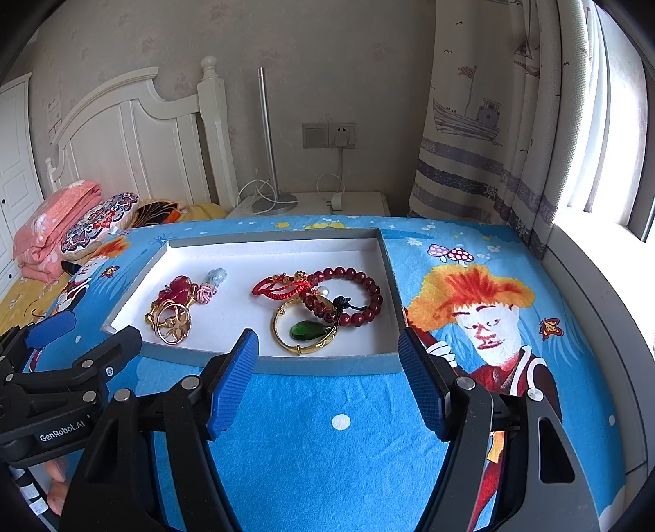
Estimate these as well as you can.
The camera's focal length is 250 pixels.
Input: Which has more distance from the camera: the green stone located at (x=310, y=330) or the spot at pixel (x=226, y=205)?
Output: The spot at pixel (x=226, y=205)
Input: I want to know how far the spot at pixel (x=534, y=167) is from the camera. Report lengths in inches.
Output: 10.1 in
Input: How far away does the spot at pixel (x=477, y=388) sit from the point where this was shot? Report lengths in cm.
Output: 6.6 cm
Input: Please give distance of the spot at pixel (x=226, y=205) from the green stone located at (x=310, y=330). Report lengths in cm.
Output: 79.9 cm
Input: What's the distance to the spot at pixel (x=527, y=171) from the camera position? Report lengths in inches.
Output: 11.0 in
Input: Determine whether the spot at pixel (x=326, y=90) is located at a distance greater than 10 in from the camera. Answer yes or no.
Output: Yes
